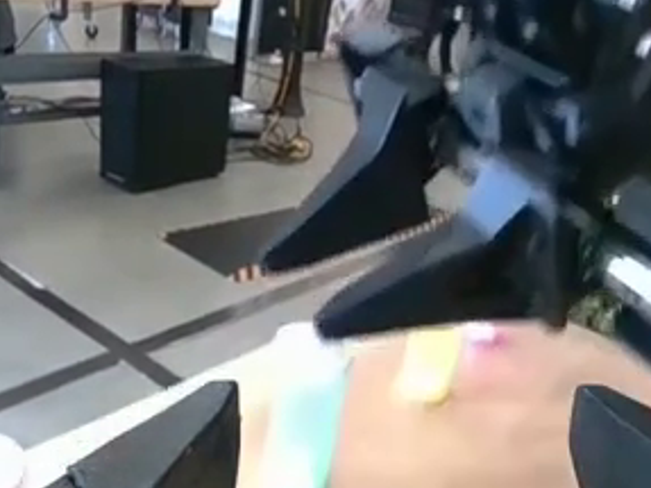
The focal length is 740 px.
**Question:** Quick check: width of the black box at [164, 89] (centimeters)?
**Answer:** roughly 57.6 cm

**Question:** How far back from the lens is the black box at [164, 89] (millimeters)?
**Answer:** roughly 3223 mm

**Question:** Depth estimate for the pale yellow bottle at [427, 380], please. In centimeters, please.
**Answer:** roughly 33.3 cm

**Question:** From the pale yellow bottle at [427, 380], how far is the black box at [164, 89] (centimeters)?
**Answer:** roughly 315.7 cm

